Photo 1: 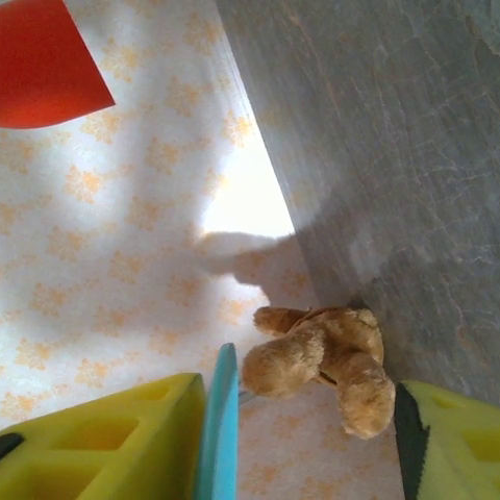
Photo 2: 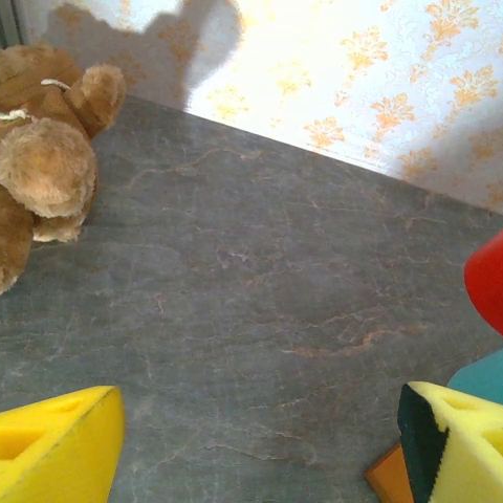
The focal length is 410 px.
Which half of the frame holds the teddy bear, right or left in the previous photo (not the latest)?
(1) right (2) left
1
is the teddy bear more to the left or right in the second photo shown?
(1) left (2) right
1
